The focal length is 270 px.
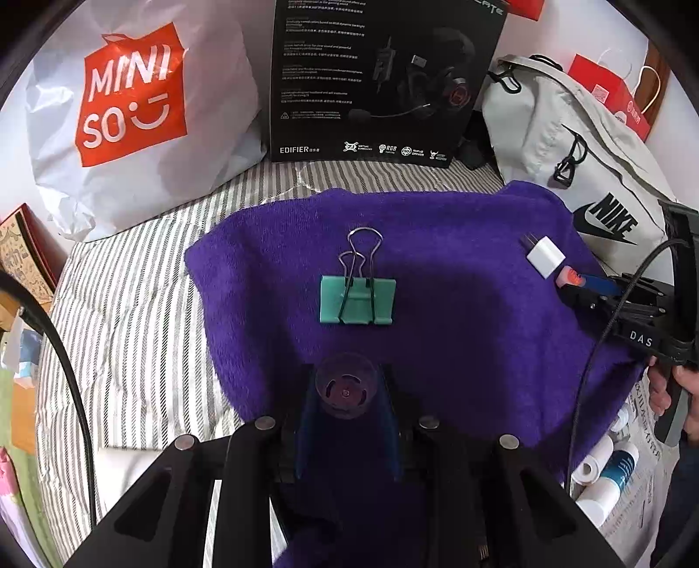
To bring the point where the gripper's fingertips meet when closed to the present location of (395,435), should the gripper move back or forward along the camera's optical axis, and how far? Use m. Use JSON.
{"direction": "back", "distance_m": 0.060}

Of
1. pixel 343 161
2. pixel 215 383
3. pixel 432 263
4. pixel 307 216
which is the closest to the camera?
pixel 215 383

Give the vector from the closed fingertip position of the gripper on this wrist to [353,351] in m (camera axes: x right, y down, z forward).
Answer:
(0.005, -0.009, 0.014)

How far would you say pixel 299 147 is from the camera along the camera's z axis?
0.230 meters

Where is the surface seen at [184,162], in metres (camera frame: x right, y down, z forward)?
(-0.119, -0.104, 0.152)

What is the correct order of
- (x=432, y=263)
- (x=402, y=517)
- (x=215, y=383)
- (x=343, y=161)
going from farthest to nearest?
1. (x=343, y=161)
2. (x=432, y=263)
3. (x=215, y=383)
4. (x=402, y=517)

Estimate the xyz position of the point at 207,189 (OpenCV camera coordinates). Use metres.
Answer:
(-0.120, -0.100, 0.197)

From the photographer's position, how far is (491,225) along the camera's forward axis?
20.9 centimetres

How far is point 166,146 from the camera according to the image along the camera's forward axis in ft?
0.414

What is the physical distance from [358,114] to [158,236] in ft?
0.688

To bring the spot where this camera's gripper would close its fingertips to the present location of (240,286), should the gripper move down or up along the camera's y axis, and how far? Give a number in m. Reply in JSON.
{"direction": "up", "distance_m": 0.043}

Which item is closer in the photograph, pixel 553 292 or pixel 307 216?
pixel 307 216

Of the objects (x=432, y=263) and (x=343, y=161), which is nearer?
(x=432, y=263)

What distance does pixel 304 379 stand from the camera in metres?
0.103

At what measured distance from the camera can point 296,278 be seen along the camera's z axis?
157 mm

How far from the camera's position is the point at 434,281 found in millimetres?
178

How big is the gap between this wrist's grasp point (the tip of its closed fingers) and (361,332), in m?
0.029

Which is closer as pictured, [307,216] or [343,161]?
[307,216]

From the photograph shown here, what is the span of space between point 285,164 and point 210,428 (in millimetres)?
240

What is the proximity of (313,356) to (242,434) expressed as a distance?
74 millimetres

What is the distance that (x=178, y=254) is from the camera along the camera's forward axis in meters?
0.172

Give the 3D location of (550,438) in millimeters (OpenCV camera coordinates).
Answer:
(139, 92, 125)

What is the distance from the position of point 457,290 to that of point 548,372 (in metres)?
0.096

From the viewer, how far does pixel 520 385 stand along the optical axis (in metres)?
0.144

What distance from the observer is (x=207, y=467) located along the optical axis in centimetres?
6.1

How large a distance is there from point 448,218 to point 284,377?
6.55 inches

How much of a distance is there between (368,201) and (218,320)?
0.387ft
